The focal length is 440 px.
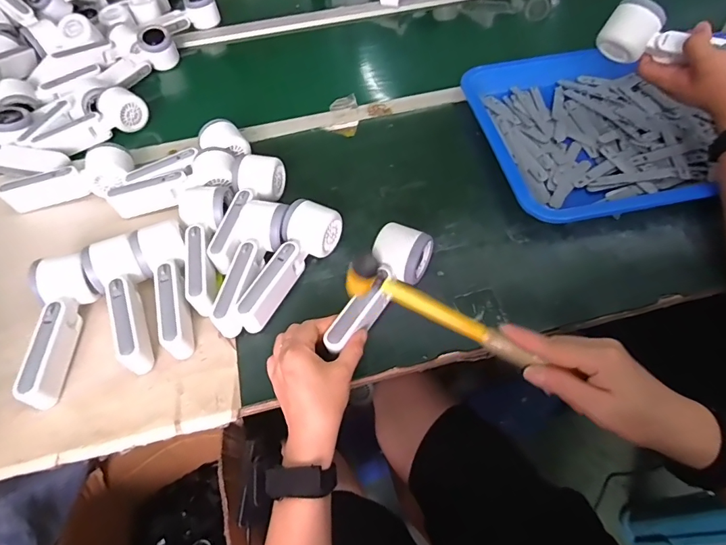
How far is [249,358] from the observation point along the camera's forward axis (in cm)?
46.3

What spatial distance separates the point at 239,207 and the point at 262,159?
77 millimetres

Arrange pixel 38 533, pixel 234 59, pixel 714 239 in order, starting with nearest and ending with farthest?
pixel 714 239 < pixel 38 533 < pixel 234 59

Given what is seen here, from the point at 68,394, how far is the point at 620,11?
754 millimetres

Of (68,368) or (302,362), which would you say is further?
(68,368)

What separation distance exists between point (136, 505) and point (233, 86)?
1.312m

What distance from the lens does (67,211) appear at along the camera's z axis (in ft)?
1.957

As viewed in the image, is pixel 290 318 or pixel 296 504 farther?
pixel 290 318

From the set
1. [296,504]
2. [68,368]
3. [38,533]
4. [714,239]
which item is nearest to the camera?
[296,504]

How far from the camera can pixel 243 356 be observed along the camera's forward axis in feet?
1.524

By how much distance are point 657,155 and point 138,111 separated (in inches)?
29.79

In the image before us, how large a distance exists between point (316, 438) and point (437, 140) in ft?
1.492

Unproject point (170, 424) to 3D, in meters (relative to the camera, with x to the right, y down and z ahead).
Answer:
(-0.188, 0.148, 0.425)

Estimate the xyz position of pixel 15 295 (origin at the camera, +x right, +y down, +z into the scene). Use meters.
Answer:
(-0.417, 0.028, 0.524)

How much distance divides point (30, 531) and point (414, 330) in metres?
0.558

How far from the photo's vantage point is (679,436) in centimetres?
30.9

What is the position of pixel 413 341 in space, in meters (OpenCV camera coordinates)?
(0.052, 0.071, 0.451)

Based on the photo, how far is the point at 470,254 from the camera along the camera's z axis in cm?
52.5

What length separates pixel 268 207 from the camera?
0.520 m

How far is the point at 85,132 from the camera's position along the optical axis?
2.189 feet

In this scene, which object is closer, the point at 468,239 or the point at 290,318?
the point at 290,318

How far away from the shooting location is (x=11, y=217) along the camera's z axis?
0.601m

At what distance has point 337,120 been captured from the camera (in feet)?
2.238
